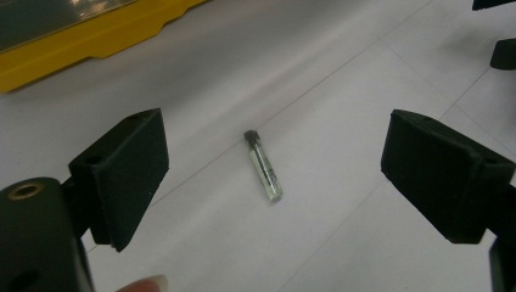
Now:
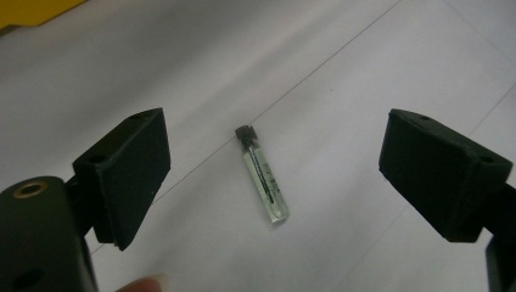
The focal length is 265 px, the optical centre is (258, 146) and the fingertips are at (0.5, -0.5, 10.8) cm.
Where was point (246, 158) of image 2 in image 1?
[251, 154]
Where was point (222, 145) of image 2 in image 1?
[232, 146]
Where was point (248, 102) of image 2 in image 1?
[253, 115]
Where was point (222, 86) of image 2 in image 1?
[233, 104]
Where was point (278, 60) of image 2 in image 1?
[275, 86]
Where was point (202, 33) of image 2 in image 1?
[219, 66]
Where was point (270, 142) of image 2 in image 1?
[269, 144]
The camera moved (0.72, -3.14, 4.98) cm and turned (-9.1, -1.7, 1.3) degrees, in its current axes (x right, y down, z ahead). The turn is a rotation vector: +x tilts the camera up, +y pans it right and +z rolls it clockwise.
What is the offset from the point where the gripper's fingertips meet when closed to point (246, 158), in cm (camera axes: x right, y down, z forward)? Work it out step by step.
Match in image 1: (251, 154)
Lens distortion: small
With the camera's turn undone = (251, 154) rotated by (9.1, 1.7, -1.3) degrees = (259, 112)
Disparity in y = 112 − 158 = -46 px
Pixels from centre = 112 − 146 = -34 px
Depth = (focal length × move down − pixels from centre × move ahead) / disparity = (265 × (-3.14) − (-34) × 4.98) / (-46) = (-832.1 − (-169.32)) / (-46) = -662.78 / (-46) = 14.4 cm
Right of the camera = (x − centre x) × depth / focal length = (246 − 258) × 14.4 / 265 = -0.7 cm
Down from the camera = (y − centre y) × depth / focal length = (158 − 146) × 14.4 / 265 = 0.7 cm
From the fingertips = (right, down, depth) − fingertips = (-0.7, 0.7, 14.4) − (0.5, -0.5, 10.8) = (-1.2, 1.2, 3.6) cm
Would the fingertips close on that exact spot? no
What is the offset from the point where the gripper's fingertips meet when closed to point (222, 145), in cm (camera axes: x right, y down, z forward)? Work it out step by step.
Match in image 1: (232, 146)
Lens distortion: small
With the camera's turn undone = (232, 146) rotated by (9.1, 1.7, -1.3) degrees = (239, 104)
Disparity in y = 104 − 145 = -41 px
Pixels from centre = 104 − 146 = -42 px
Depth = (focal length × move down − pixels from centre × move ahead) / disparity = (265 × (-3.14) − (-42) × 4.98) / (-41) = (-832.1 − (-209.16)) / (-41) = -622.94 / (-41) = 15.2 cm
Right of the camera = (x − centre x) × depth / focal length = (222 − 258) × 15.2 / 265 = -2.1 cm
Down from the camera = (y − centre y) × depth / focal length = (145 − 146) × 15.2 / 265 = -0.1 cm
From the fingertips = (right, down, depth) − fingertips = (-2.1, -0.1, 15.2) − (0.5, -0.5, 10.8) = (-2.6, 0.4, 4.4) cm
Would the fingertips close on that exact spot? no
